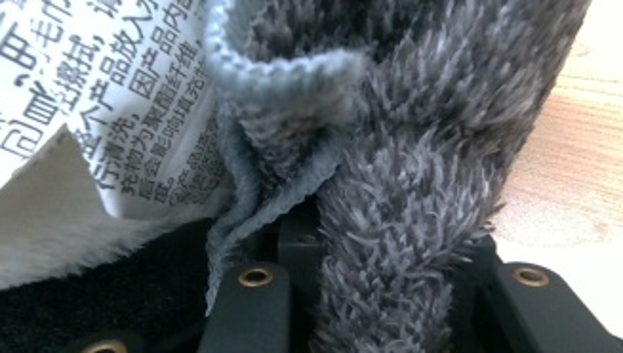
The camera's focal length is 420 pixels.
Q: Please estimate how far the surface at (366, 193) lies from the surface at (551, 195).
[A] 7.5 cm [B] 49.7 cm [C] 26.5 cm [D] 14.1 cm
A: A
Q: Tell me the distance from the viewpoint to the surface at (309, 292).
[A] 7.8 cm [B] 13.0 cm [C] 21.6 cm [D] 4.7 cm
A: A
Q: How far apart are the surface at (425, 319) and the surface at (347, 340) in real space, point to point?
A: 1.4 cm
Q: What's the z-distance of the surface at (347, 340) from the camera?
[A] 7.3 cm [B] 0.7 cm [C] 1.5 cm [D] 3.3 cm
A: A
